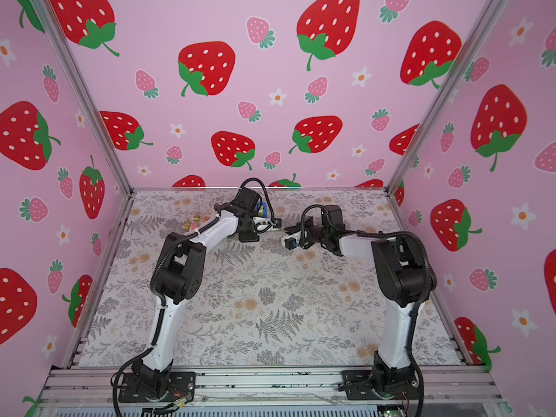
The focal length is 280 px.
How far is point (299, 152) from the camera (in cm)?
112.7
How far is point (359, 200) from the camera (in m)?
1.20
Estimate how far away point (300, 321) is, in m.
0.87
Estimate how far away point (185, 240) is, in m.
0.61
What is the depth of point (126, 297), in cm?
91.6
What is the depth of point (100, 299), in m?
0.92
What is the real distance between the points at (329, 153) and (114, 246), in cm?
93.6
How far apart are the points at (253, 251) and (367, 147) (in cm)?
62.5
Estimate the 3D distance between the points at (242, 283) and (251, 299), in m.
0.07
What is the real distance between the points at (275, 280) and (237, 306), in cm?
15.9
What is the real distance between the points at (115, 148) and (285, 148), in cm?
67.9
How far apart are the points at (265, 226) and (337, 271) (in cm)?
32.0
